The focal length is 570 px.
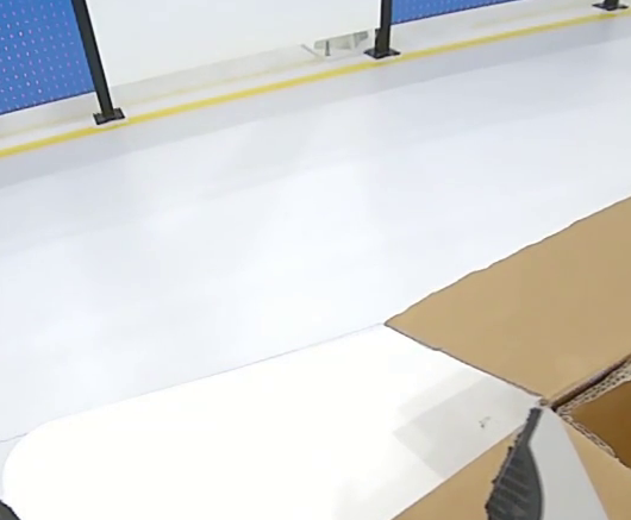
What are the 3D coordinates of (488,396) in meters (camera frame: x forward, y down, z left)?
(1.273, 0.297, -0.379)

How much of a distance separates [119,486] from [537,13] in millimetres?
3588

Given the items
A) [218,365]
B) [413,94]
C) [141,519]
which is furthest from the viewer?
[413,94]

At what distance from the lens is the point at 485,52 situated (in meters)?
3.318

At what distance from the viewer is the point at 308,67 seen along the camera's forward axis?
3210 millimetres

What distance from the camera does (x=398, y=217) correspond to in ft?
6.585

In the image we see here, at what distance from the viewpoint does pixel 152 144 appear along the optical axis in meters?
2.546

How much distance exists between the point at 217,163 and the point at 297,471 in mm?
1547

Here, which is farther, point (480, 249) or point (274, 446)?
point (480, 249)

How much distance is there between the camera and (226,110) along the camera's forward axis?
283.7cm

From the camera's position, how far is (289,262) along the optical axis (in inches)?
70.74

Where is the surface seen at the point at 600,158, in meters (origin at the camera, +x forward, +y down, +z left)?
(2.324, -0.354, -1.028)

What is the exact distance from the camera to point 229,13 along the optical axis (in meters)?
2.819

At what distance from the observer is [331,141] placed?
251.0 centimetres

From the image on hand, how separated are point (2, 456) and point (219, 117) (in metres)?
1.958

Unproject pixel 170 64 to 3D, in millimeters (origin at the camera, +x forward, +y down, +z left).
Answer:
(2810, -901, 676)

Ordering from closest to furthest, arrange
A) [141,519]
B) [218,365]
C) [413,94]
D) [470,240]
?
[141,519] → [218,365] → [470,240] → [413,94]

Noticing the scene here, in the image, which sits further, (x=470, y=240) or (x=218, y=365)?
(x=470, y=240)

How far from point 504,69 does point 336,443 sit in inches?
97.51

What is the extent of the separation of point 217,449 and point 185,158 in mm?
1546

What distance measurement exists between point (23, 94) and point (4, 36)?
0.784 feet

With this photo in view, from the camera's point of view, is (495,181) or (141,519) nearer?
(141,519)

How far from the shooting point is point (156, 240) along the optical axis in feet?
6.280
